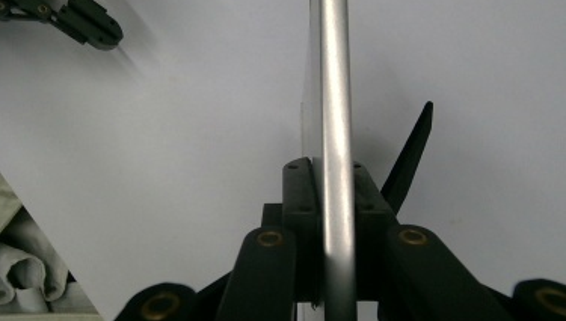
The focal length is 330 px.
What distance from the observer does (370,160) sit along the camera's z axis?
0.807 feet

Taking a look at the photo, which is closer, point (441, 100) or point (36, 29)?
point (441, 100)

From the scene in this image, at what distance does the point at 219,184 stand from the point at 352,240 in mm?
199

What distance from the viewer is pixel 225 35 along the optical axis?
0.276 meters

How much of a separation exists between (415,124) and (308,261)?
0.197 meters

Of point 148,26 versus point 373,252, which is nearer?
point 373,252

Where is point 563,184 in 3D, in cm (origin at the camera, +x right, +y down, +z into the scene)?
(19.9, 1.7, 22.4)

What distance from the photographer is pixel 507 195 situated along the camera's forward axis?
22.8cm

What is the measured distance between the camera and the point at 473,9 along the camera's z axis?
0.814 feet

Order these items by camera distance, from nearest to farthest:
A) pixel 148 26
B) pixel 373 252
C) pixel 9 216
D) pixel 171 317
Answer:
pixel 171 317 < pixel 373 252 < pixel 148 26 < pixel 9 216

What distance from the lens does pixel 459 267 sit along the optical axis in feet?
0.199

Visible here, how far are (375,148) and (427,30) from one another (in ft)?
0.334

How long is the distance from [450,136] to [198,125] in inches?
7.71

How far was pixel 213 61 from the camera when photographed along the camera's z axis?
274 millimetres

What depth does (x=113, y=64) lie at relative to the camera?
0.287 metres

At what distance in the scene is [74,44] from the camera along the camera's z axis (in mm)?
294

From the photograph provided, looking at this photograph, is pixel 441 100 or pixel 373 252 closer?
pixel 373 252

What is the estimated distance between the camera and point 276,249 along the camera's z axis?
0.069 metres

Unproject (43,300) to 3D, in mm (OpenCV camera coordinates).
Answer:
(-265, 156, 367)

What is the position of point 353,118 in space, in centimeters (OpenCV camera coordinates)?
(5.5, -3.3, 25.1)

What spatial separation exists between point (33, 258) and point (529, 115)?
0.498 metres

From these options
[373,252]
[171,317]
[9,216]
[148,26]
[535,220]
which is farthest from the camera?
[9,216]
